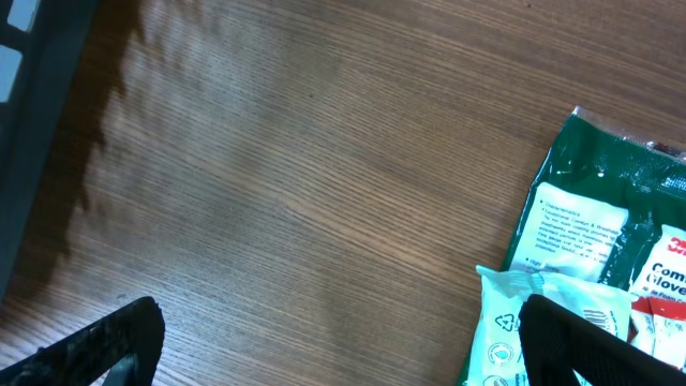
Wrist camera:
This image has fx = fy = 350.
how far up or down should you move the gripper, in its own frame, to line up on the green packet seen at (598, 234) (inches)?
Move 1.4 inches down.

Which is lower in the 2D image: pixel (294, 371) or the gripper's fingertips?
Pixel (294, 371) is lower in the 2D image.

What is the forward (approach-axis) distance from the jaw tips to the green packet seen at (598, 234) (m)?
That'd be 0.098 meters.

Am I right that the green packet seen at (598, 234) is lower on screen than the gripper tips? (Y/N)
N.

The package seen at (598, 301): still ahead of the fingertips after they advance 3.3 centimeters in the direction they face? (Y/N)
Y

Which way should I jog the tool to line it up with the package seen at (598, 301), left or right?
Pretty sure it's right.

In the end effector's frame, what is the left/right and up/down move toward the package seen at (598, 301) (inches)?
Move the gripper 5.4 inches to the right and 2.4 inches down.

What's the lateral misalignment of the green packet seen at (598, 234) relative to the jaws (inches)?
From here, 5.8 inches to the right.

